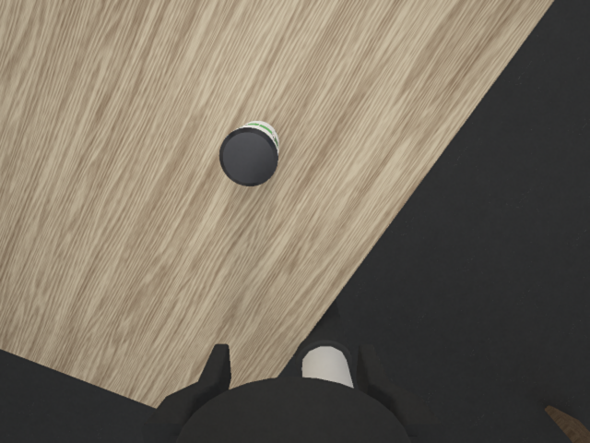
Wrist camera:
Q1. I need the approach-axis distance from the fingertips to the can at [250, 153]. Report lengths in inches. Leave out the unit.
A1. 6.6

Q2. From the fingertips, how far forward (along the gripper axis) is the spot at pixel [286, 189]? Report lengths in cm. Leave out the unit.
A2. 30.3

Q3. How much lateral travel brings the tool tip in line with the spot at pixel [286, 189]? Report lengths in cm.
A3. 1.1 to the left

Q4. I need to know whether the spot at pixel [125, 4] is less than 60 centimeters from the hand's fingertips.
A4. yes

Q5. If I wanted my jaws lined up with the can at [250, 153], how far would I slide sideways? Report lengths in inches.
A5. 1.5 to the left

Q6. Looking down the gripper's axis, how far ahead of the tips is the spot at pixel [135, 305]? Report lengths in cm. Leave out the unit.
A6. 29.4

